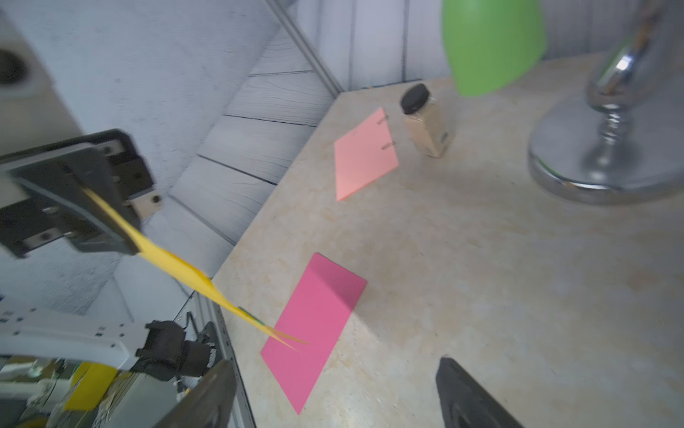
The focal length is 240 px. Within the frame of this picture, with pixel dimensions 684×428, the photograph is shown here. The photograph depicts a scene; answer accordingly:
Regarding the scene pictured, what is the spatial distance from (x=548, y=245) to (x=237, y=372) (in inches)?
21.37

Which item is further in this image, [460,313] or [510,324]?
[460,313]

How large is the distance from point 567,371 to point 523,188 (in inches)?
7.33

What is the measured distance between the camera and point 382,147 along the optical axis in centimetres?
50.1

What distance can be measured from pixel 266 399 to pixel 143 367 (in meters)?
0.23

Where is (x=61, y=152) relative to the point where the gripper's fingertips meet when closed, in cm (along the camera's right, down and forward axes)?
(-19.0, -9.9, 6.9)

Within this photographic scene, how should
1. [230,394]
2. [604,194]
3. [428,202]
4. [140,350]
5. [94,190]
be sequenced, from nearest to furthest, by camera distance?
[230,394], [94,190], [604,194], [428,202], [140,350]

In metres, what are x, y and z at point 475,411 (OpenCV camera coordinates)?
(0.039, 0.049, 0.068)

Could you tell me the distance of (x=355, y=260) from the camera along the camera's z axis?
0.41 meters

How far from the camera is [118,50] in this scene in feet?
1.68

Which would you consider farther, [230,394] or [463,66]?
[463,66]

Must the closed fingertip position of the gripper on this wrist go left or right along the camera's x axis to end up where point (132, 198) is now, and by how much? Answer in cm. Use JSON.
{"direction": "left", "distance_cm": 18.0}

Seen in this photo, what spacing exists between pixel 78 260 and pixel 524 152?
93.8 centimetres

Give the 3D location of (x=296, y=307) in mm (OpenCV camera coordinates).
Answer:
(-77, 139, 445)

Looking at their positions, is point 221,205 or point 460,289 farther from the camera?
point 221,205

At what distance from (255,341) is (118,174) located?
0.37 metres

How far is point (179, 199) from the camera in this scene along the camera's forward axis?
65.7 cm

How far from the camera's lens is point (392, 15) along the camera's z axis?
1.605ft

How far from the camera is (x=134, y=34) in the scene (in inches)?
20.36

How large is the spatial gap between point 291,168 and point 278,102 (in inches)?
7.24

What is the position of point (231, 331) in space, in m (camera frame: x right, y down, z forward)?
(-0.240, 0.219, 0.540)

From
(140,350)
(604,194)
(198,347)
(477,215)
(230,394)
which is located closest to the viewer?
(230,394)

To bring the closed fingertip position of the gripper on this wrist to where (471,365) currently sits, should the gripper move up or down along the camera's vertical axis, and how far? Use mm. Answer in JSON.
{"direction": "down", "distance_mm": 82}

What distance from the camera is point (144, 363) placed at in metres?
0.42

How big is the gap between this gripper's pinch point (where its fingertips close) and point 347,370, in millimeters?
270

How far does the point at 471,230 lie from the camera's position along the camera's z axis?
312 millimetres

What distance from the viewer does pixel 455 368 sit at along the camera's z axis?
3.30 inches
